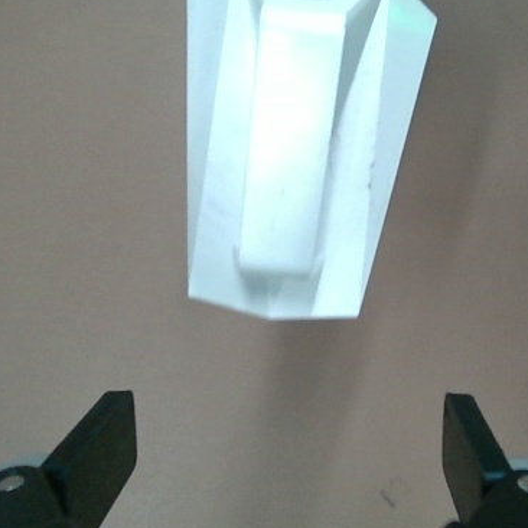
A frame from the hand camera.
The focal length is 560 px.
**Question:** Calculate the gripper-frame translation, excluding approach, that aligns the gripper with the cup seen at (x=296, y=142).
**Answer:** In the wrist camera view, aligning the jaws with the cup seen at (x=296, y=142) takes a move of 0.3 cm right and 8.4 cm up.

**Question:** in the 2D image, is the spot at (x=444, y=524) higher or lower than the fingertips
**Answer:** The spot at (x=444, y=524) is lower in the 2D image.

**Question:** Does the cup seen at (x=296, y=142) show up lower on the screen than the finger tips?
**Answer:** No.

